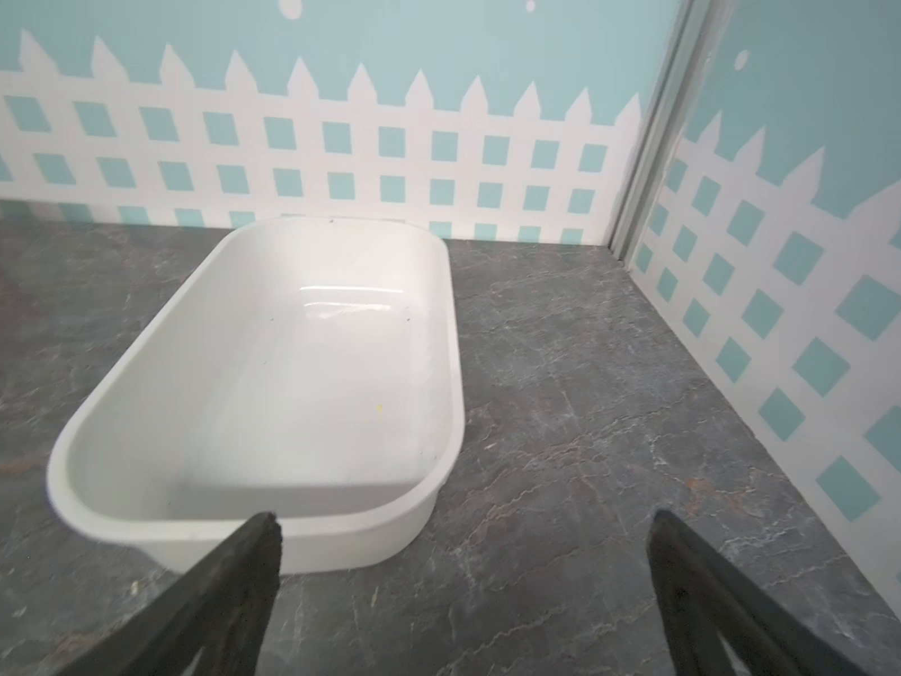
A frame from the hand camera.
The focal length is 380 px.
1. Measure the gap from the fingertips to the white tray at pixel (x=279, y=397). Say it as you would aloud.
Twenty centimetres.
